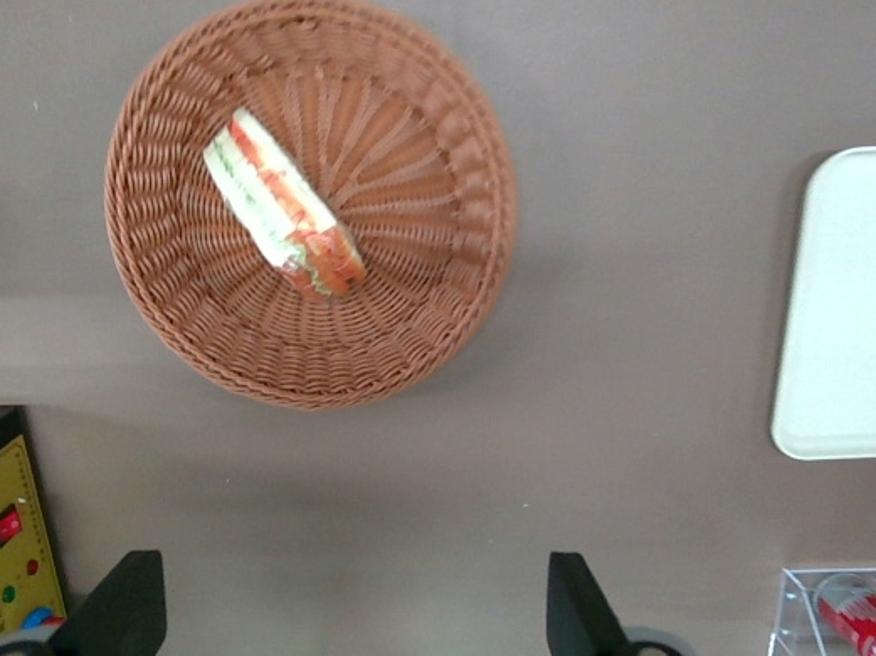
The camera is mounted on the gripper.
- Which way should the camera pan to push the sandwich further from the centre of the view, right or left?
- Right.
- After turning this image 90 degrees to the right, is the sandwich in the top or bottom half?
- Top.
